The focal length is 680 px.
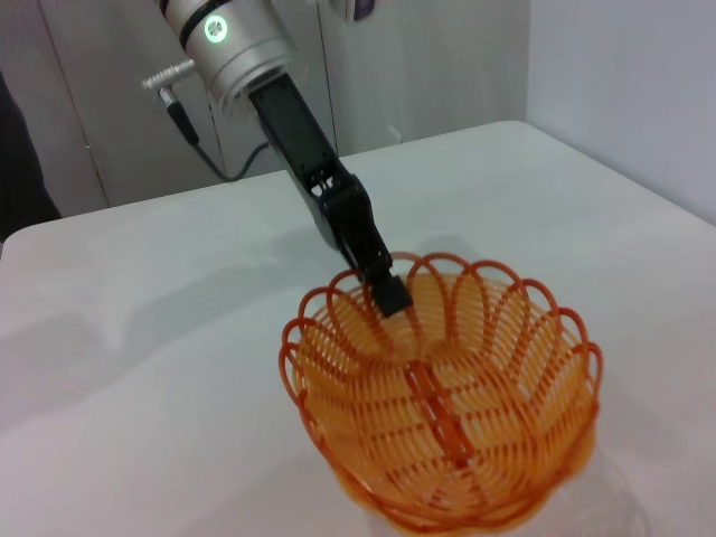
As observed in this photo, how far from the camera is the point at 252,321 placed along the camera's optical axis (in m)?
0.542

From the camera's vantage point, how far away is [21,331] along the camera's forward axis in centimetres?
55.2

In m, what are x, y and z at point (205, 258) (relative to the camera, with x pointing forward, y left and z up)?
(0.631, 0.149, 0.011)

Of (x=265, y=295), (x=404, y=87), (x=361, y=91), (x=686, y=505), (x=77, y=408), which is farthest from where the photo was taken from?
(x=361, y=91)

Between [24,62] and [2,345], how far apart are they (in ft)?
4.641

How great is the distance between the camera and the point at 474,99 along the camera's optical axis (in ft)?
3.711

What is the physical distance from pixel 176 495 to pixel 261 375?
10.8cm

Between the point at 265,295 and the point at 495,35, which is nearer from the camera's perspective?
the point at 265,295

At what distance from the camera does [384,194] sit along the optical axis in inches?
28.50

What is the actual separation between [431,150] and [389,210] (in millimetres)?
163

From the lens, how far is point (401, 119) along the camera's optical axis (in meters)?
1.473

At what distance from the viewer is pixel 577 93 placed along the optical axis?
2.531 feet

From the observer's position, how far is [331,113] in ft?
6.350

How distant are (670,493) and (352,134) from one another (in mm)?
1561

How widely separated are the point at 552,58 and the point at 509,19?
20.2 centimetres

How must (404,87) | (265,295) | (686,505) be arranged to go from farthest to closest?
(404,87) → (265,295) → (686,505)

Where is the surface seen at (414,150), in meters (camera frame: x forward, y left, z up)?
(0.822, -0.059, 0.146)

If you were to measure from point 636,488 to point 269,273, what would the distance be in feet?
1.126

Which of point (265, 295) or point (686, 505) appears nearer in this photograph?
point (686, 505)

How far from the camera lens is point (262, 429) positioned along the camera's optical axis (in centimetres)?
44.1

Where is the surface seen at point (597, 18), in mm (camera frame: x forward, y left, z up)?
(707, -240, 261)

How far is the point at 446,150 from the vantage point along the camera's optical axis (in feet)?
2.675

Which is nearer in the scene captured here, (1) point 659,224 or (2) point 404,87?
(1) point 659,224
